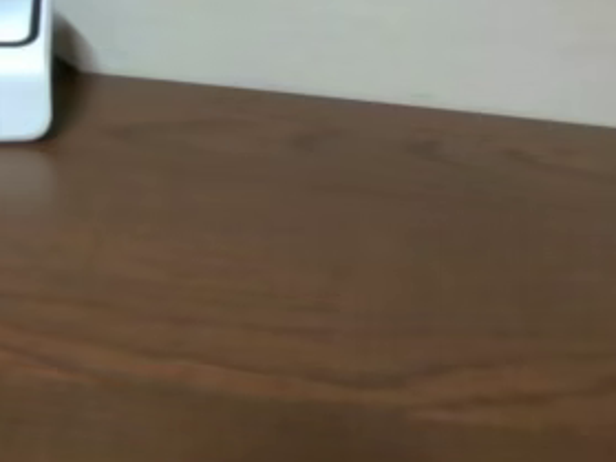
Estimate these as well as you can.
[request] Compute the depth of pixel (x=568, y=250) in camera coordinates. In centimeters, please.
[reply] That's 46 centimeters.
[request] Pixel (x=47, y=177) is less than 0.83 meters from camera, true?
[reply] Yep
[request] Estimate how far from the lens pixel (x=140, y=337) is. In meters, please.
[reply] Depth: 0.35 meters.
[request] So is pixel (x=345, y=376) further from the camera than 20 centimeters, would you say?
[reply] Yep
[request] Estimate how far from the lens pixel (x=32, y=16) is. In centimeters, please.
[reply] It's 49 centimeters away.
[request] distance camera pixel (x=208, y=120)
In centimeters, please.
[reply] The camera is 55 centimeters from pixel (x=208, y=120).
